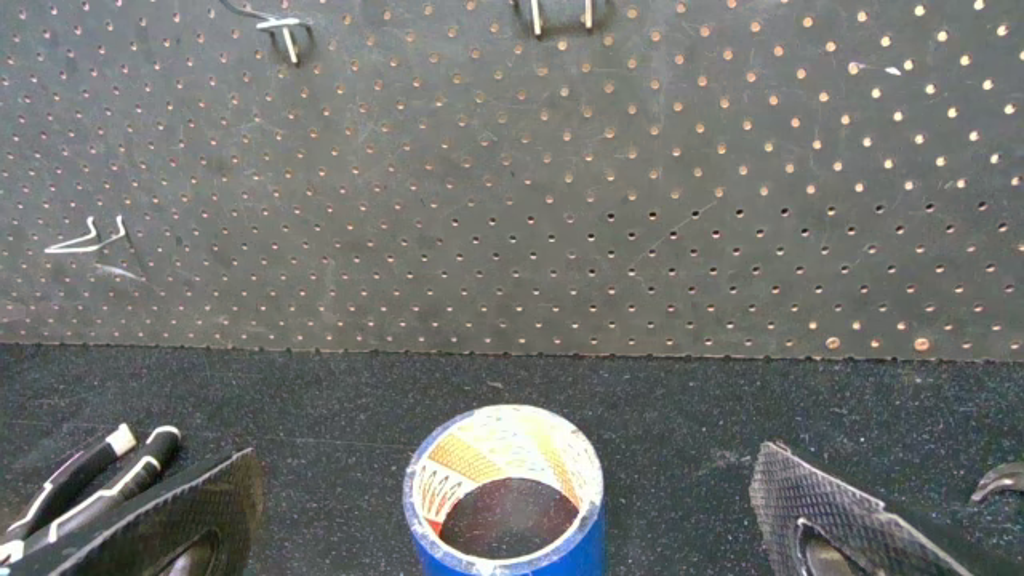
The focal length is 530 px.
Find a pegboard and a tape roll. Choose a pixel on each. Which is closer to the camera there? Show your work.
Pegboard: at (706, 178), depth ≈ 30.7 cm
Tape roll: at (506, 442), depth ≈ 27.2 cm
Depths: 27.2 < 30.7
Closer: tape roll
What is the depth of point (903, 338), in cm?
32.6
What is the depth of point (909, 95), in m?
0.27
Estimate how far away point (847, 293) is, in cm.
32.1
